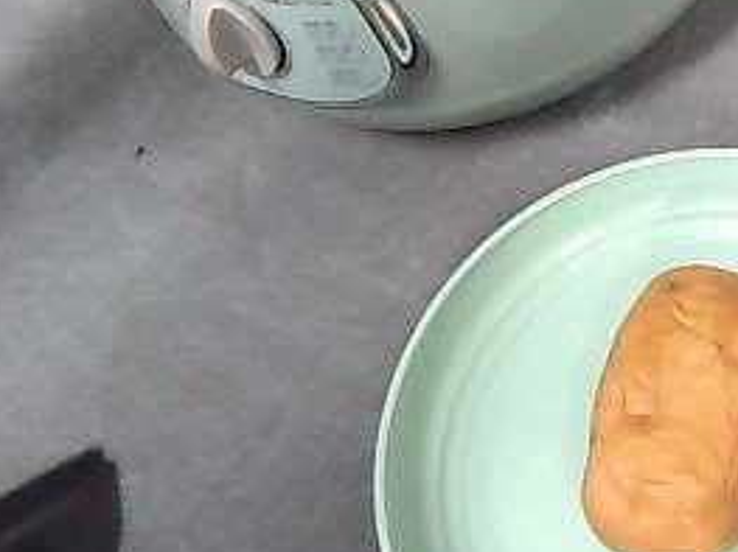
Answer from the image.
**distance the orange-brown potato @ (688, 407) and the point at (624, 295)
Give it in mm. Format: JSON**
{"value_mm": 81}

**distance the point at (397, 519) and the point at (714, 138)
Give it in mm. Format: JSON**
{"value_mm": 175}

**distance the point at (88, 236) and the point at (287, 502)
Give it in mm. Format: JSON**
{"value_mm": 158}

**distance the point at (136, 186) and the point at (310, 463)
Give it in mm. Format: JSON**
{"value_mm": 157}

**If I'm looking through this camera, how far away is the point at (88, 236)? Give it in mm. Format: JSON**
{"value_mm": 538}

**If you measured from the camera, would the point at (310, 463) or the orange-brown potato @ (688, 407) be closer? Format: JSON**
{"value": "orange-brown potato @ (688, 407)"}

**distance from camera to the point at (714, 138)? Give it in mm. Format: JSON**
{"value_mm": 445}

